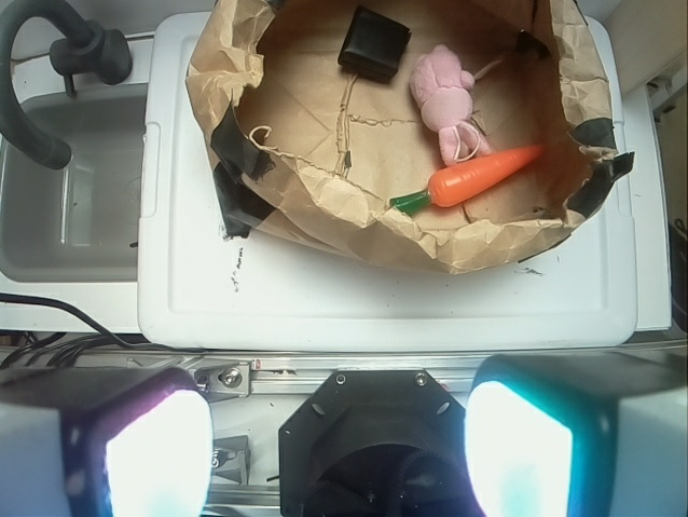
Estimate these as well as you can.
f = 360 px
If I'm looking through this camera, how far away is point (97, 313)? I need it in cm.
Roughly 28.3 cm from the viewpoint.
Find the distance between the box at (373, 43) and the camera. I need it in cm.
28.6 cm, roughly.
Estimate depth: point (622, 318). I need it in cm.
Estimated at 28.5 cm.
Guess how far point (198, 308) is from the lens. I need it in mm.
Estimated at 280 mm.
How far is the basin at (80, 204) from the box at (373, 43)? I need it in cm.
28.8 cm
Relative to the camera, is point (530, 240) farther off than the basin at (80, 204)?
no
